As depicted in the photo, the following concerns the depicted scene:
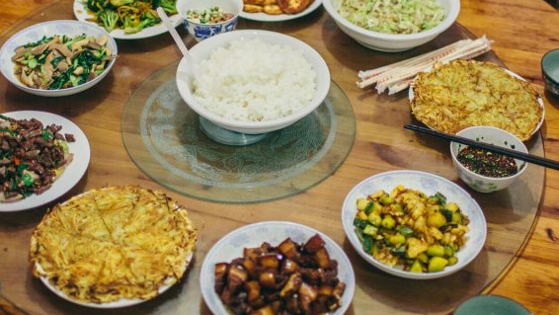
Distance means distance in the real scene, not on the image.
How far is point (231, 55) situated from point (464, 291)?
94 centimetres

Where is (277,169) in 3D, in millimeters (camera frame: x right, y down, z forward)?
(-7, 32, 2052)

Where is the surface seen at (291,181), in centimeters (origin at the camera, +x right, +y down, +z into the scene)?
(3, 6, 202)

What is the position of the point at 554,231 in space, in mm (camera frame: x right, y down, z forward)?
(693, 186, 1941)

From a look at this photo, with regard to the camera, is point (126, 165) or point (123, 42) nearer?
point (126, 165)

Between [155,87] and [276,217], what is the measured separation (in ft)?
2.12

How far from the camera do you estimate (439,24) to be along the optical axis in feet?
7.95

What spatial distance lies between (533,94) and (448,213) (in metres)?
0.59

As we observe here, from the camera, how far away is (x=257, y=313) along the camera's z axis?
1.64 meters

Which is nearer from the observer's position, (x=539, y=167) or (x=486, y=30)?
(x=539, y=167)

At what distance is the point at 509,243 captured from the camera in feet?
6.25

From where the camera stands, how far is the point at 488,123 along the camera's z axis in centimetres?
216

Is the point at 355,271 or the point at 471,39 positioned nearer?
the point at 355,271

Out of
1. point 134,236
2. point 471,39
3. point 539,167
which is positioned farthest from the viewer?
point 471,39

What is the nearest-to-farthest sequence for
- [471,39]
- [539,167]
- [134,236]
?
[134,236]
[539,167]
[471,39]

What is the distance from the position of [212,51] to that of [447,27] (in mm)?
752

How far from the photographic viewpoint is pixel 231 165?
2.07 meters

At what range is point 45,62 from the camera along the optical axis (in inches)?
87.7

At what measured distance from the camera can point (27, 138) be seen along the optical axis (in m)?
1.99

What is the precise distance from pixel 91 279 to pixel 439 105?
1.10 metres

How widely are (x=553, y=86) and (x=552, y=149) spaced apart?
238mm

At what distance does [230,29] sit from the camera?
92.7 inches

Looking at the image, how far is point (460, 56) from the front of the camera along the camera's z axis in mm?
2393
